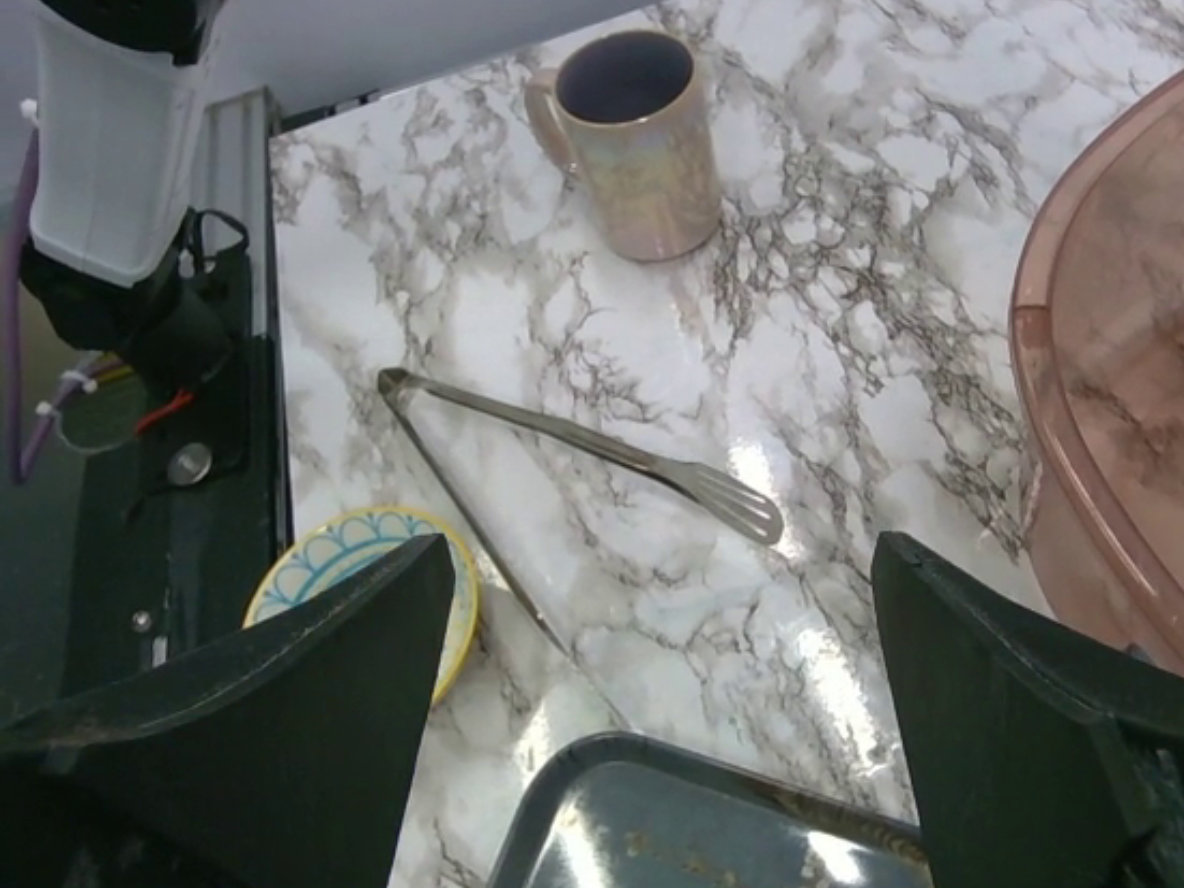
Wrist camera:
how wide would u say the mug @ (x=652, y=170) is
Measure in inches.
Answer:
Around 3.5 inches, I'd say.
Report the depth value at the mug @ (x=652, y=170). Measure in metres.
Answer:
Roughly 0.495 metres.
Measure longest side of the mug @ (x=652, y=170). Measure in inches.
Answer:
Probably 5.4 inches.
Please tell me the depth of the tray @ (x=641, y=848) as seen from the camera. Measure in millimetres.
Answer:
Approximately 383 millimetres.
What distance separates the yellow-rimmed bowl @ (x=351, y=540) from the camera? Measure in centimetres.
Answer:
It's 44.3 centimetres away.
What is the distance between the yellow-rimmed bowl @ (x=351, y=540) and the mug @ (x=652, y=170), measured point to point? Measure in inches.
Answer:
10.5 inches or so.
